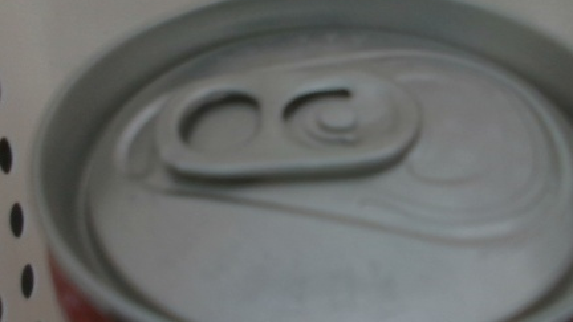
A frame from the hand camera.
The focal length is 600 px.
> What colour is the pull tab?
The pull tab is silver-grey.
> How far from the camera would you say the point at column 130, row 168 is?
0.155 m.
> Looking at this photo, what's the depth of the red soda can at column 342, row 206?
0.154 m.
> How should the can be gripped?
Grip it gently around its sides so it doesn't dent, and avoid pulling the tab.
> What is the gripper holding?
No gripper is visible in this view, so nothing can be seen being held.
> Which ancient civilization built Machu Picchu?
The Inca
